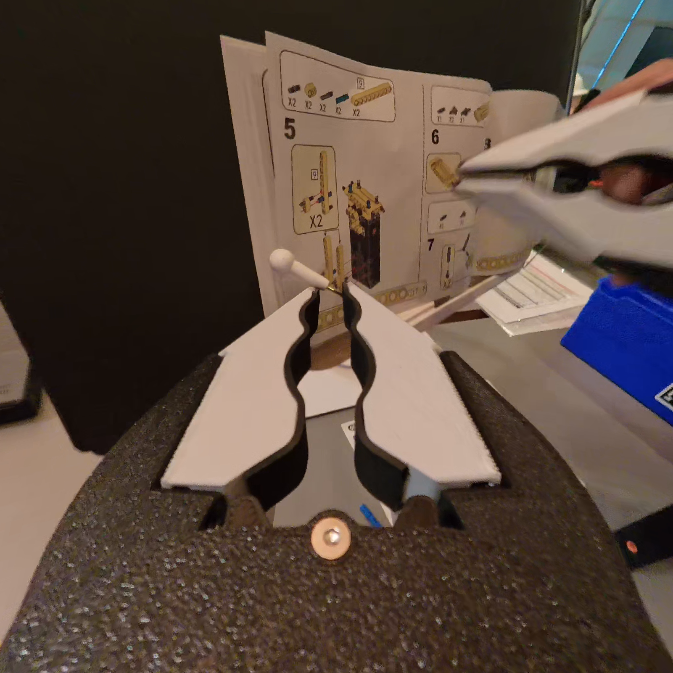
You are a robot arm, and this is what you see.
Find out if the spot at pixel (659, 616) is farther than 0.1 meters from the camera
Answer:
yes
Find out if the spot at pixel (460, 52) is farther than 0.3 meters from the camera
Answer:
no
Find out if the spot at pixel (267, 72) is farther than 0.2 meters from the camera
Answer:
no
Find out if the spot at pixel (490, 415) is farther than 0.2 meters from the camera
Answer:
no
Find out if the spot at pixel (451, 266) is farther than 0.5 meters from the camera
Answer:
no
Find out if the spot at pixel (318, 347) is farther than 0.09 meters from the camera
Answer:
yes
